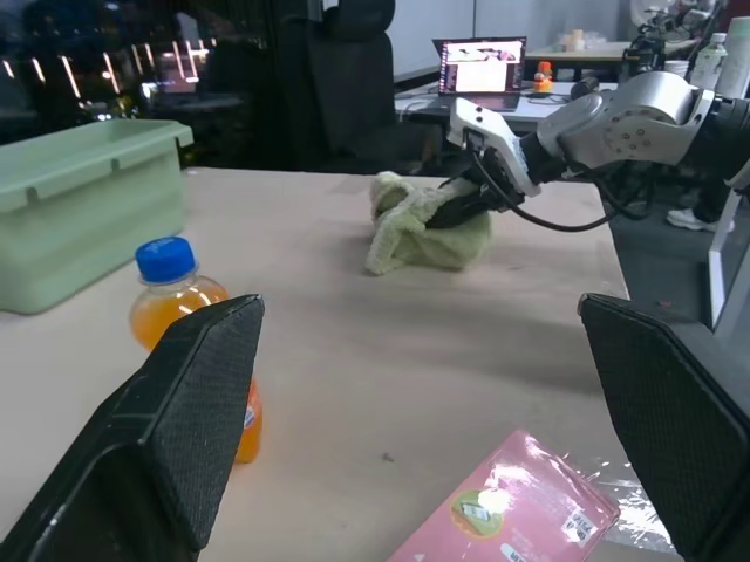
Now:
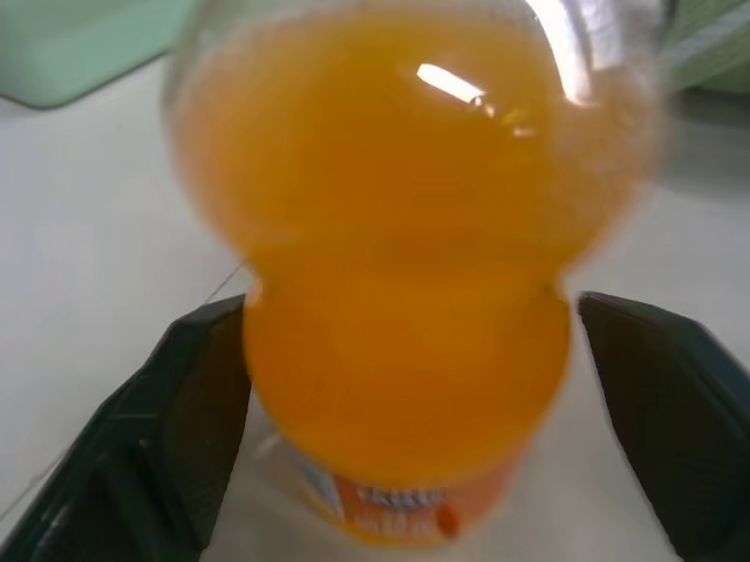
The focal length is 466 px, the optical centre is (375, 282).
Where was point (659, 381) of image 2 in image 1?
on the gripper
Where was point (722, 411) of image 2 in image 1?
on the gripper
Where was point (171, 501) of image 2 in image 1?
on the gripper
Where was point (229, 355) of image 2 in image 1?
on the gripper
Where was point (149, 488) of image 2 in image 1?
on the gripper
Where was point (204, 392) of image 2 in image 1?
on the gripper
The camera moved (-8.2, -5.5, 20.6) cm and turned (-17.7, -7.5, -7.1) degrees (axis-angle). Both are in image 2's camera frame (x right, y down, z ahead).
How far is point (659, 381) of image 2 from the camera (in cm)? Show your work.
Same point in image 1: it moves with the camera, so can't triangulate
Depth by eye ~ 7.2 cm
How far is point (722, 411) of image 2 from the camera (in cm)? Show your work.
Same point in image 1: it moves with the camera, so can't triangulate
Depth by eye ~ 6.0 cm
